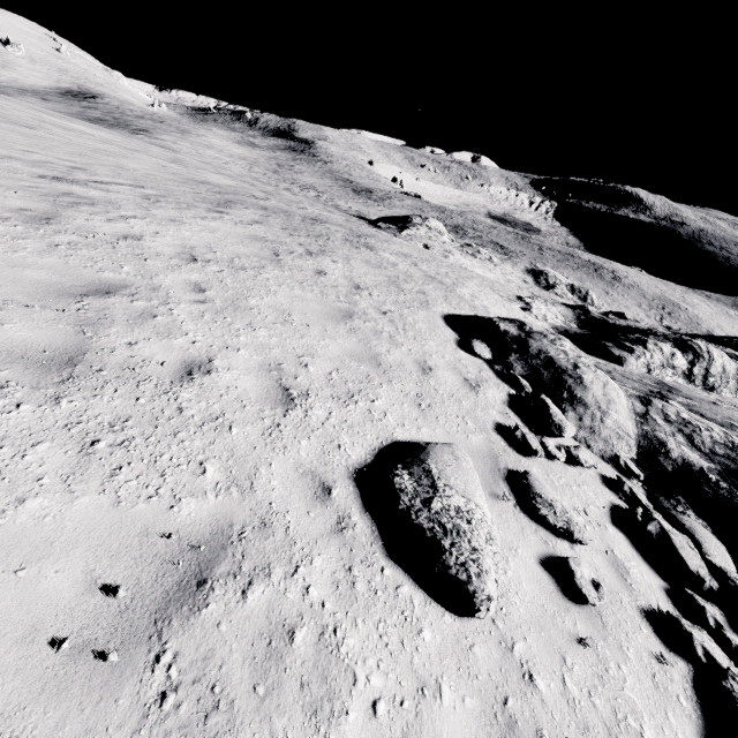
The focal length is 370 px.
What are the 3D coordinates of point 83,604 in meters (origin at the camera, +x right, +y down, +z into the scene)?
(-1.72, 1.42, 2.23)

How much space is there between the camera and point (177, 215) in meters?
9.07

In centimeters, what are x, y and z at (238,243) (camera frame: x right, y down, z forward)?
(-314, -300, 884)

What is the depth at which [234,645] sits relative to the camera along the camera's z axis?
239cm

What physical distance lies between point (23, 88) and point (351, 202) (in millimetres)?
83570

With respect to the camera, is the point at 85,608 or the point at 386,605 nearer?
the point at 85,608

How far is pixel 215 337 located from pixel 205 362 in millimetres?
670

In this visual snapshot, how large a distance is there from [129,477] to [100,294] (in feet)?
10.1

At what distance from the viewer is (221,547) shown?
2.84 m

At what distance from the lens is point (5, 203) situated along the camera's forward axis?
595 cm

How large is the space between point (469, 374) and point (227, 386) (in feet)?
17.3

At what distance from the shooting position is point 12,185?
22.0ft

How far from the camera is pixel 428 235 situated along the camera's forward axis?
31.4 metres

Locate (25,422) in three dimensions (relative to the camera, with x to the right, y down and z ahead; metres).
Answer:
(-2.76, 0.43, 2.97)

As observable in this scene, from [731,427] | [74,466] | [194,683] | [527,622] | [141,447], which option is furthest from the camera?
[731,427]

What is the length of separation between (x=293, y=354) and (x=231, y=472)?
2.40 meters

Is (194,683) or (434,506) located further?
(434,506)

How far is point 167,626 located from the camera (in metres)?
2.32

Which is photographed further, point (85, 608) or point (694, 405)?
point (694, 405)

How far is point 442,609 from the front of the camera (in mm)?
3232

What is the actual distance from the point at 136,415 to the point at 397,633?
296cm

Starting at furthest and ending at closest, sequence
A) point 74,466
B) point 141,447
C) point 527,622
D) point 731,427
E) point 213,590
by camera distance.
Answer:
1. point 731,427
2. point 527,622
3. point 141,447
4. point 74,466
5. point 213,590

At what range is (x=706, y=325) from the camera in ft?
133
